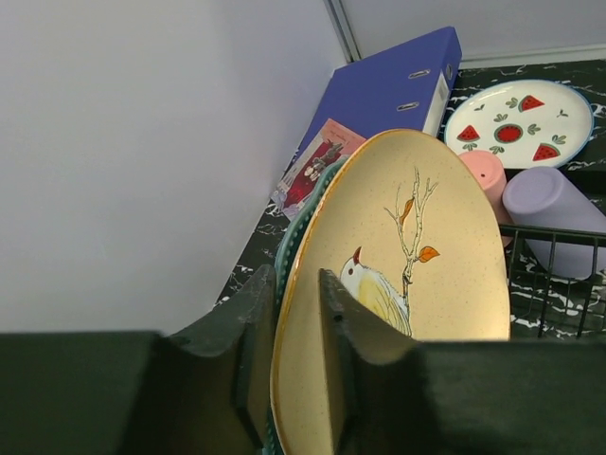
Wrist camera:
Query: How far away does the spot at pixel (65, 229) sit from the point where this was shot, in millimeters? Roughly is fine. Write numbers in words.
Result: four hundred fifty-one millimetres
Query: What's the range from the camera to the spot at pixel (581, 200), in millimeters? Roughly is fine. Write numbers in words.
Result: three hundred seventy-five millimetres
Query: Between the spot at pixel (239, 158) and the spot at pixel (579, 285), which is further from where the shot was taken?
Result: the spot at pixel (239, 158)
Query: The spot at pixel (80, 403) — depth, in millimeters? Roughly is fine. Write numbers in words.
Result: thirty millimetres
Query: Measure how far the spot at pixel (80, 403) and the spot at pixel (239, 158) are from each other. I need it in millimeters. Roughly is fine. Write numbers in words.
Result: six hundred sixty-four millimetres
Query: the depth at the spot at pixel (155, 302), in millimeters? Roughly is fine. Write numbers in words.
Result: five hundred seventy-eight millimetres
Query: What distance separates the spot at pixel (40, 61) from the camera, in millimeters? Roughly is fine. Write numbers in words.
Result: four hundred two millimetres
